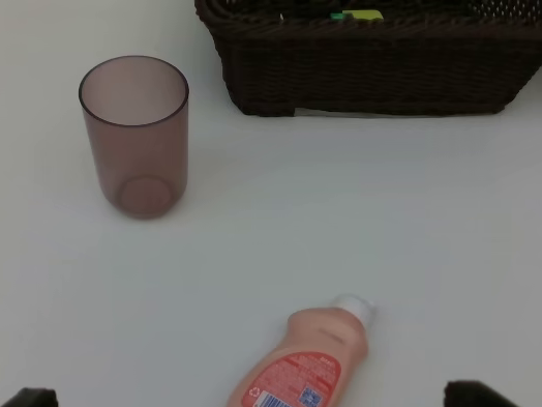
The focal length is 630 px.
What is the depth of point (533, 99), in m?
0.562
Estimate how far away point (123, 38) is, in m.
0.581
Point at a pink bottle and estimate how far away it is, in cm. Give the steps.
Location: (282, 404)
Edge pixels: (274, 350), (341, 395)
Span in pixels = √((341 - 274)² + (395 - 350)²) = 81 px
Actual span ≈ 4.6 cm
Depth = focal length × actual span / span in pixels = 630 × 4.6 / 81 = 35.8 cm
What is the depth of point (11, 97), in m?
0.530
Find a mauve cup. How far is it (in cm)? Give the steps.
Location: (133, 97)
Edge pixels: (133, 56), (133, 216)
Span in pixels = 216 - 56 = 160 px
Actual span ≈ 11.2 cm
Depth = focal length × actual span / span in pixels = 630 × 11.2 / 160 = 44.1 cm
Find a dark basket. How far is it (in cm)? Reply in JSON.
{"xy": [446, 57], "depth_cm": 47.5}
